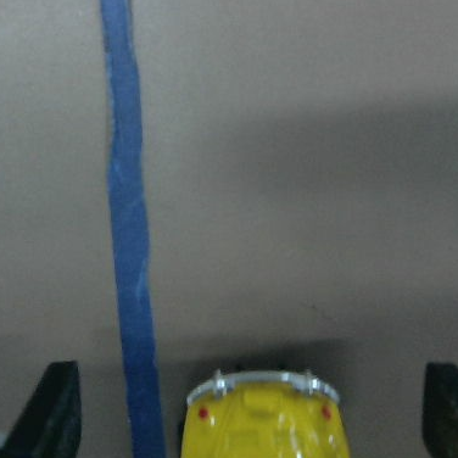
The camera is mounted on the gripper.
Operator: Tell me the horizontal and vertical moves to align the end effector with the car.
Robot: 0.001 m to the left, 0.006 m down
